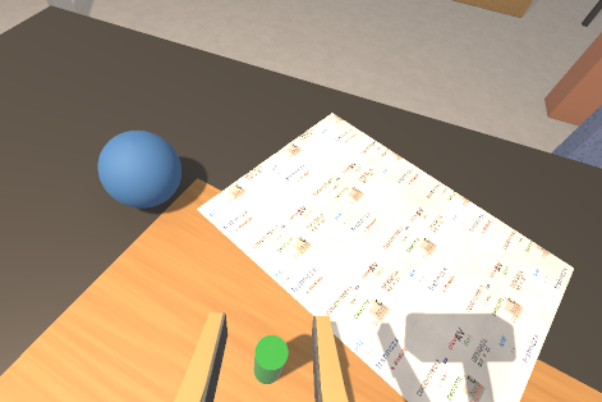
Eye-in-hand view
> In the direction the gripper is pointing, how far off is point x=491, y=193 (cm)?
Close to 24.4 cm.
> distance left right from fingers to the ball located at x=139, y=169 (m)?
Best guess: 0.112 m left.
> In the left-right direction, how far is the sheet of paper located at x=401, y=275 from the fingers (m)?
Close to 0.105 m right.
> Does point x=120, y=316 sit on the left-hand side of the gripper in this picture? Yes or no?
Yes
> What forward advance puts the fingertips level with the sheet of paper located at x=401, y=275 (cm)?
14.5 cm forward.
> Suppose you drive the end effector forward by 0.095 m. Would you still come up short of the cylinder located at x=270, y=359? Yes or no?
No
